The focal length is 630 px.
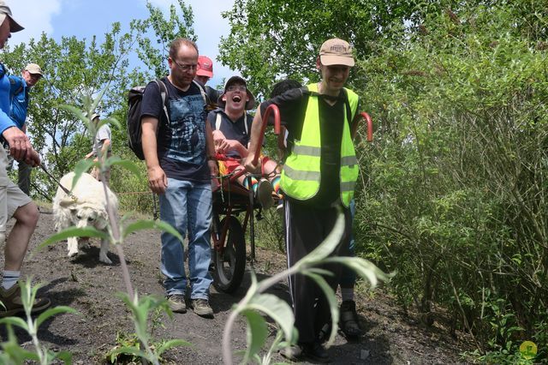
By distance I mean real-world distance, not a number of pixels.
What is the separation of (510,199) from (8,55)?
1651cm

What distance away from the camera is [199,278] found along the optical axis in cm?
507

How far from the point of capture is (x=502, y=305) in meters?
5.52

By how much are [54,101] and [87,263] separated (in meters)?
11.7

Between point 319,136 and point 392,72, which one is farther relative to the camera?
point 392,72

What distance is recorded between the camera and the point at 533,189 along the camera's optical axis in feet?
17.4

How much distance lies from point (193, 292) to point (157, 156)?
3.92ft

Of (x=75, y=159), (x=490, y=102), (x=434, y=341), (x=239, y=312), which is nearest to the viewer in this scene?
(x=239, y=312)

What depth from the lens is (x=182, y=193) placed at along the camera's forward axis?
16.0ft

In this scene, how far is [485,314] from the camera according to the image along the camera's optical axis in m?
5.69

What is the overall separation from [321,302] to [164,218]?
4.47 ft

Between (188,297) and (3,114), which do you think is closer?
(3,114)

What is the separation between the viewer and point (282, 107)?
4289mm

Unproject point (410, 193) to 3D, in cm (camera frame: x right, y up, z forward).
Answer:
(126, -10, 579)

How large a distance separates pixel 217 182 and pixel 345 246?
1849mm

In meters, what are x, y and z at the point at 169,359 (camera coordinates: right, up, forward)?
(-0.69, -1.16, 4.13)

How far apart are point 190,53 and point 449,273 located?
2.97m

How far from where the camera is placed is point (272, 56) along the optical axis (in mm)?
16344

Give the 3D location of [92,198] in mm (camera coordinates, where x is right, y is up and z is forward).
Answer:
(-1855, -161, 6406)

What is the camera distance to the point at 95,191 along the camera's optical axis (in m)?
6.56

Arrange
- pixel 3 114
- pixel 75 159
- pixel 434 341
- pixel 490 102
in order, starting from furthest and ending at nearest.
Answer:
1. pixel 75 159
2. pixel 434 341
3. pixel 490 102
4. pixel 3 114

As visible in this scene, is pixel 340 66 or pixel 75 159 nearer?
pixel 340 66

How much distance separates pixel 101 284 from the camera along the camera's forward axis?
215 inches
